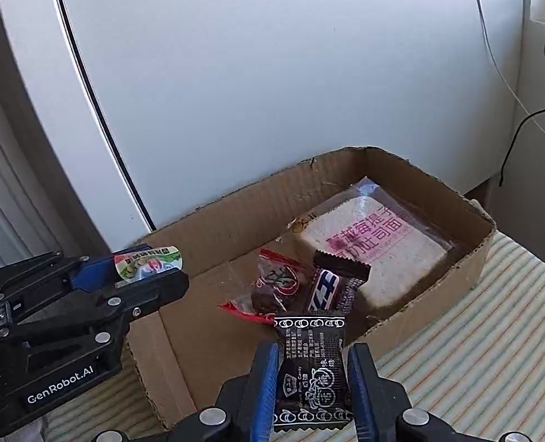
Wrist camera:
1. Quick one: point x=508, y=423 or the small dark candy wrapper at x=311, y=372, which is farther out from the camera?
point x=508, y=423
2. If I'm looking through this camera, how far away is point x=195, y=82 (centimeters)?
about 24.5 centimeters
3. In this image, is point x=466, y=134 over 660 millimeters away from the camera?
no
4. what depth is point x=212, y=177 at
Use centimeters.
about 29.3 centimeters
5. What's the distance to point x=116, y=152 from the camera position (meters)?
about 0.238 meters
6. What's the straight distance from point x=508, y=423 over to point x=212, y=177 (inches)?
about 11.7 inches
